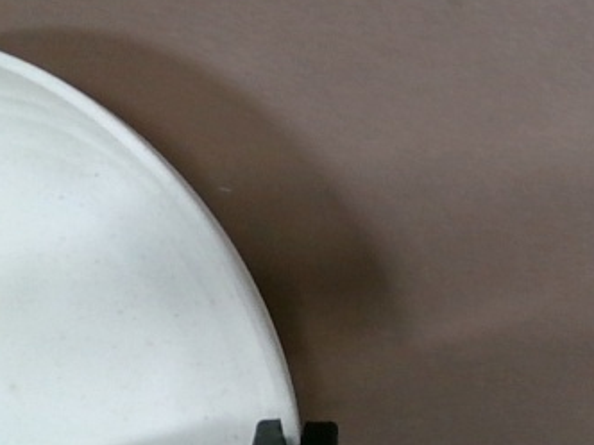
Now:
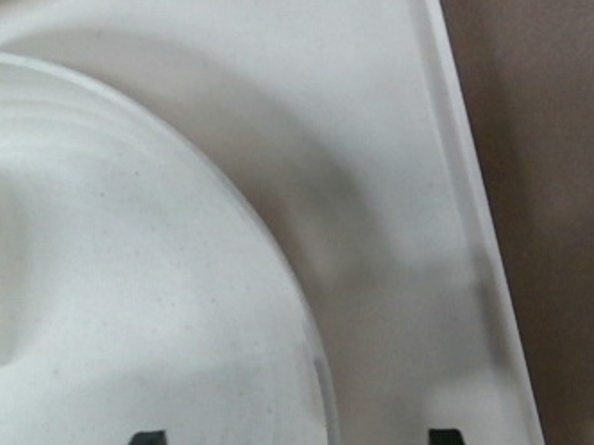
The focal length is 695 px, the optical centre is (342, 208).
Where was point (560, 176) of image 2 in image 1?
out of view
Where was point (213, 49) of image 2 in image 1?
out of view
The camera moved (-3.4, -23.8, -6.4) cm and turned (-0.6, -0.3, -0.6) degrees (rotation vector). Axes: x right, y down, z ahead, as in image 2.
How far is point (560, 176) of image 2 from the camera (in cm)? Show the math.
Same point in image 1: out of view, so can't triangulate
Estimated depth: about 17.1 cm
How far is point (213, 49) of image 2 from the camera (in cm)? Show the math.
Same point in image 1: out of view, so can't triangulate
Estimated depth: about 18.8 cm
